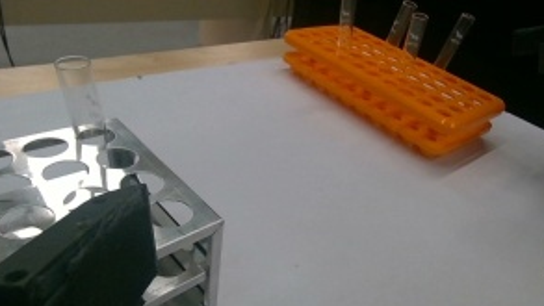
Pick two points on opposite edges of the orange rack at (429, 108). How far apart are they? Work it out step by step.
Real size ≈ 24.7 cm
Edges: (286, 36), (479, 136)
Apparent size = sqrt((479 - 286)^2 + (136 - 36)^2) = 217 px
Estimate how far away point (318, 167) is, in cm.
35.3
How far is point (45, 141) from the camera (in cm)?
19.2
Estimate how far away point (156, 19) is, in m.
1.557
